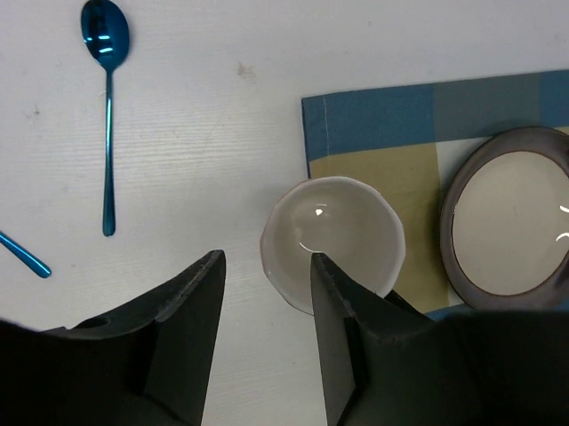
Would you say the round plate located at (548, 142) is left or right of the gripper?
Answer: right
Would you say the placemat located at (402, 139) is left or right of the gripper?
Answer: right
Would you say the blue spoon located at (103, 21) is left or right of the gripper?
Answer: left
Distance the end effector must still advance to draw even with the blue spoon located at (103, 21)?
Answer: 0.230 m
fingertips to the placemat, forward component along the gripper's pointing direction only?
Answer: 0.221 m
